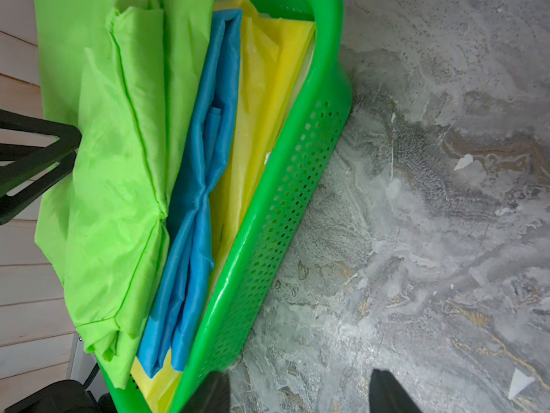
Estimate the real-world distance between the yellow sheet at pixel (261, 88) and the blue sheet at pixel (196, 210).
Estimated: 8.4 centimeters.
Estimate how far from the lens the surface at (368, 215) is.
Estimated at 24.3 centimeters.
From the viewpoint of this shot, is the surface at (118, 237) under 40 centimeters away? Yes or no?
yes
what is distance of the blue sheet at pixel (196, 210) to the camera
Estimated at 19.9 centimeters.
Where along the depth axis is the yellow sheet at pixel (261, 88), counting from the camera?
Close to 19.7 centimeters.
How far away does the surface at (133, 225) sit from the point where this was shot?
It's about 19.9 centimeters away.
